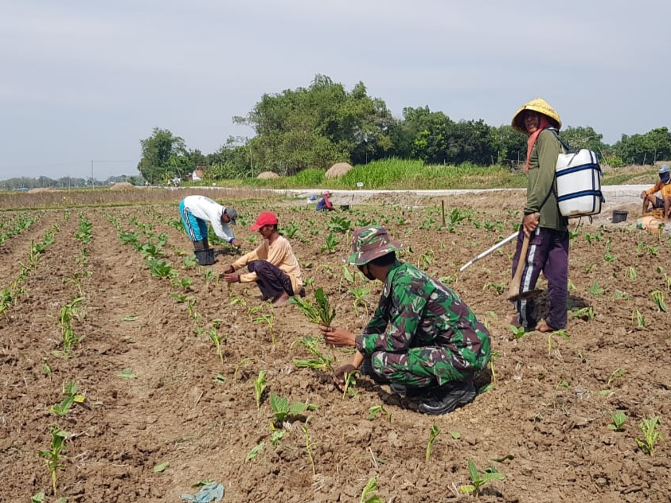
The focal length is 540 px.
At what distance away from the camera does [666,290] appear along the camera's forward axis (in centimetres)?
622

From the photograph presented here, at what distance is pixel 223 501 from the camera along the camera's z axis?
291cm

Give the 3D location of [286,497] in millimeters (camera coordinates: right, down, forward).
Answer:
(-257, 1299, 2864)

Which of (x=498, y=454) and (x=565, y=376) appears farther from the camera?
(x=565, y=376)

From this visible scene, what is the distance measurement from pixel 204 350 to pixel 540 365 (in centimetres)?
287

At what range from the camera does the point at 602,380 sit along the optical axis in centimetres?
405

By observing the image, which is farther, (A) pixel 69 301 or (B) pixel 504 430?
(A) pixel 69 301

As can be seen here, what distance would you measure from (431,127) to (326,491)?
67.3 meters

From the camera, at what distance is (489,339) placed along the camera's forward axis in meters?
3.71

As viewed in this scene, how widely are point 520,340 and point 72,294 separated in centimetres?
580

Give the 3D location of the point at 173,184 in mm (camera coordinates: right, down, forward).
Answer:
(-21293, -8826, 70770)

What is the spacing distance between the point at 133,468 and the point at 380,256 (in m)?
1.97

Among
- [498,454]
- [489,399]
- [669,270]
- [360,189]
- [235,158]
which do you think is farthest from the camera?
[235,158]

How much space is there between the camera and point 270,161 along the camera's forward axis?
56.4 m

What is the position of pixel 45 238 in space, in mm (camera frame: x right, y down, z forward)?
(-6653, -303, 12353)

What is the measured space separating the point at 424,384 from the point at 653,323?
2874 millimetres

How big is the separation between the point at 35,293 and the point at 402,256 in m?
5.44

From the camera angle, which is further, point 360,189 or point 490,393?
point 360,189

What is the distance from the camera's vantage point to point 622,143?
70.3 m

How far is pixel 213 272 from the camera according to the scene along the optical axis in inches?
325

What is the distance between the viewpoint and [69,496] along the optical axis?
297cm

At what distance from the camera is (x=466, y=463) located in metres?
3.06

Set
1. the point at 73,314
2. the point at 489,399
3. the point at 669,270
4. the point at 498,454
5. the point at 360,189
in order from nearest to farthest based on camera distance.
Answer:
the point at 498,454 < the point at 489,399 < the point at 73,314 < the point at 669,270 < the point at 360,189
